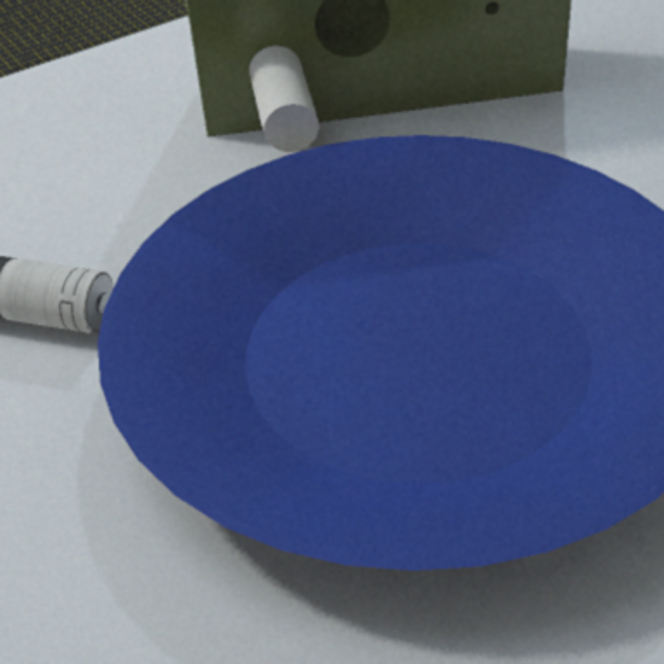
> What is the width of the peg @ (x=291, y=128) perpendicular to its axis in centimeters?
1.8
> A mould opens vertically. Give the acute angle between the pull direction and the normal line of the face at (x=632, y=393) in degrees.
25
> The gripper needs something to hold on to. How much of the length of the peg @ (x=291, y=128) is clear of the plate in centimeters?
3.9
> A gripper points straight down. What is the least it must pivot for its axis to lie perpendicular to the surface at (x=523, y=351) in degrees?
0
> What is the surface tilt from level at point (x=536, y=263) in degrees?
24
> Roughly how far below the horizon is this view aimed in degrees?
42
